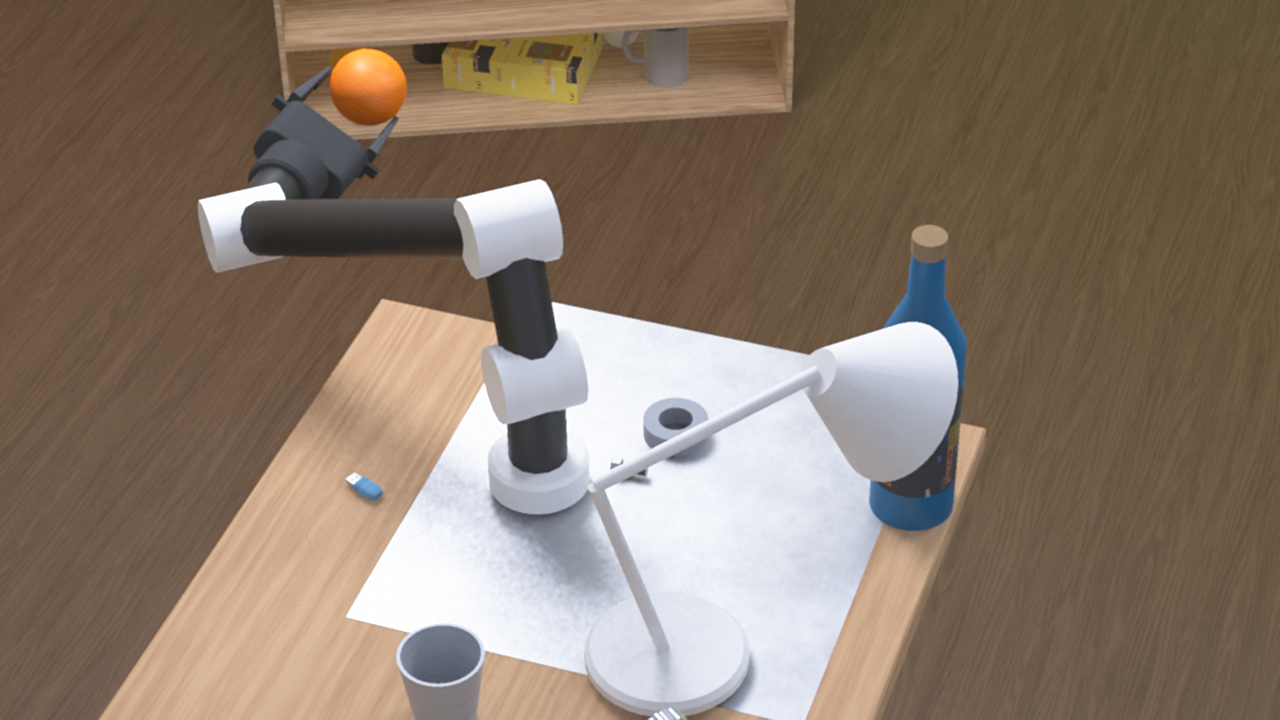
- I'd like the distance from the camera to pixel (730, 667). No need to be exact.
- 231 centimeters
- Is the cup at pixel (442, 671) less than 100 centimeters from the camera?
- No
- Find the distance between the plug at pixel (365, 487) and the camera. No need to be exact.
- 250 centimeters
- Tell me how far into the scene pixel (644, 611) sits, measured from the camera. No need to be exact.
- 229 centimeters
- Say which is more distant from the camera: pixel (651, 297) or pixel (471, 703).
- Pixel (651, 297)
